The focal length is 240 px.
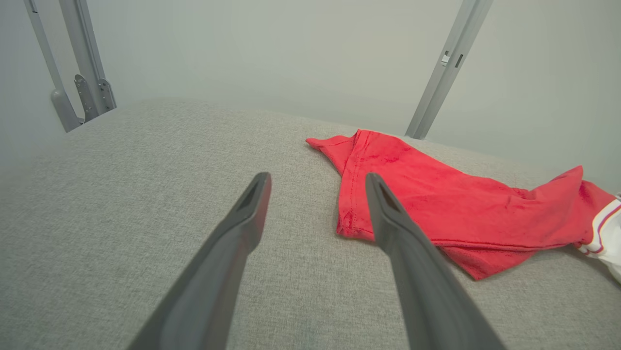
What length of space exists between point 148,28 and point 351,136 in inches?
25.35

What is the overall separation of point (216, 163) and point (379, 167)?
195mm

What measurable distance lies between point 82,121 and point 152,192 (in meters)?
0.767

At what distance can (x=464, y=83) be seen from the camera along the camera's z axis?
662 mm

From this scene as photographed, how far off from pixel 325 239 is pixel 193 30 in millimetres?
677

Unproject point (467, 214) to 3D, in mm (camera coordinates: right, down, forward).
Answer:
(154, 46, 227)

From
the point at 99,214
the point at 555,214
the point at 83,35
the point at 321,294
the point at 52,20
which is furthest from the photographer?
the point at 83,35

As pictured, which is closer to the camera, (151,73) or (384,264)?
(384,264)

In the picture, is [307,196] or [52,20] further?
[52,20]

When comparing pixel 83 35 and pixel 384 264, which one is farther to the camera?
pixel 83 35

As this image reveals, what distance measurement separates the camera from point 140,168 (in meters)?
0.249

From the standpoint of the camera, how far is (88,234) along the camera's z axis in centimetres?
18.2

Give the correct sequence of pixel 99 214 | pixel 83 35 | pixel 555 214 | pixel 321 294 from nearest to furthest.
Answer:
1. pixel 321 294
2. pixel 99 214
3. pixel 555 214
4. pixel 83 35

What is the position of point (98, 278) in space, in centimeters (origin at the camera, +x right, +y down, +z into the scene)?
(-14.7, 7.8, 15.8)

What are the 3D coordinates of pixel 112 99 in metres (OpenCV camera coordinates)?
(-0.634, -0.215, 0.741)

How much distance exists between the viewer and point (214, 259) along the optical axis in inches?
2.56

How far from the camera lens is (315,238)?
0.694 feet

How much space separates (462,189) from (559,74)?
68.5 centimetres

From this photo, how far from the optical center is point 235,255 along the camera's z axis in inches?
2.73

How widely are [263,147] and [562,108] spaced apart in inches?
36.06

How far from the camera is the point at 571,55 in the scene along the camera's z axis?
599 mm

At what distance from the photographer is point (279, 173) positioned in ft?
0.898

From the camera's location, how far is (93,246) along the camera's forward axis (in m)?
0.175
